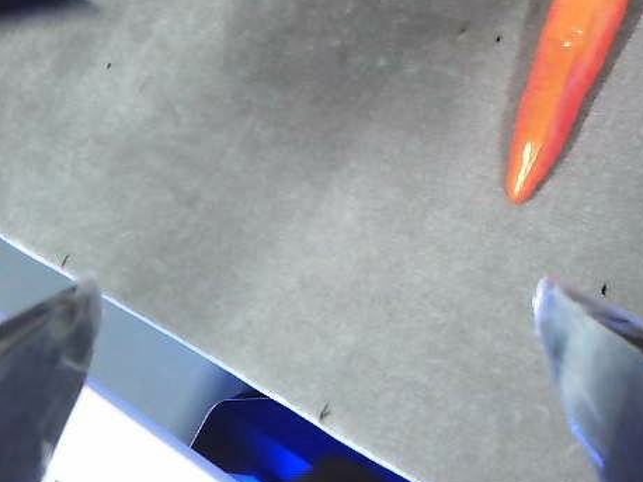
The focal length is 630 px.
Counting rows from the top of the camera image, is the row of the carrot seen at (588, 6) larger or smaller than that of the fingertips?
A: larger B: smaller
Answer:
B
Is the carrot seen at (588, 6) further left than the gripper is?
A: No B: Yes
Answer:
A
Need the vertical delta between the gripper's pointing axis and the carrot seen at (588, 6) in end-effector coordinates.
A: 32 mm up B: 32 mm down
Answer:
A
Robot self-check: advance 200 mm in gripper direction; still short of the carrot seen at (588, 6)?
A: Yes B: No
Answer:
A
